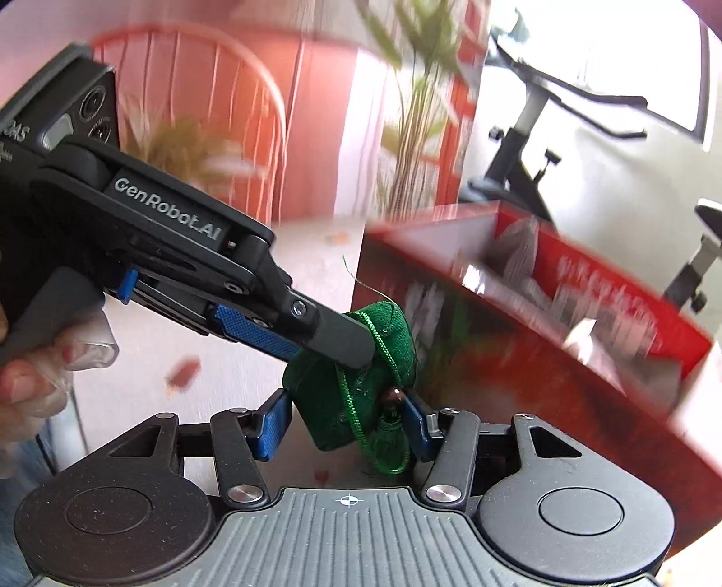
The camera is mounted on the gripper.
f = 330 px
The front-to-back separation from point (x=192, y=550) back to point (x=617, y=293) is 8.8 in.
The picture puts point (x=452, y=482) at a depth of 2.4 in.
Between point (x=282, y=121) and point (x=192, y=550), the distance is 19.9 in.
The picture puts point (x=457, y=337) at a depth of 7.2 in.
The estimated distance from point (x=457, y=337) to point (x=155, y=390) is 8.9 in.
